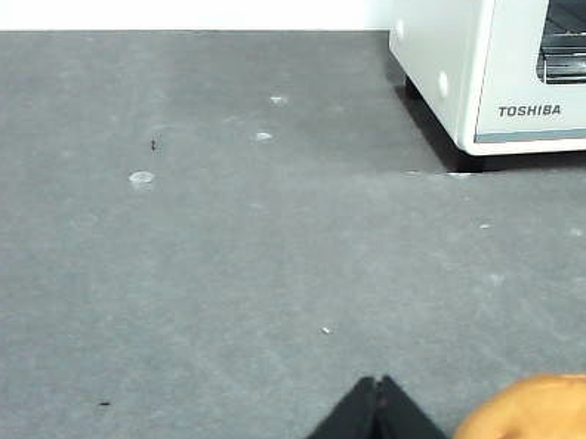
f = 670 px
Depth-wise, pixel (401, 325) or pixel (271, 86): which comes first?
Answer: Pixel (401, 325)
Tell me the distance from the viewpoint to pixel (494, 311).
Answer: Around 31.7 cm
Which is further into the scene, pixel (46, 147) or pixel (142, 284)?
Answer: Pixel (46, 147)
Can you tell me which is farther away, pixel (3, 192) or pixel (264, 293)?
Answer: Pixel (3, 192)
How far do you reckon pixel (142, 284) is from pixel (3, 192)?
Answer: Around 13.6 cm
dist pixel (494, 311) to pixel (401, 325)?
Answer: Around 4.8 cm
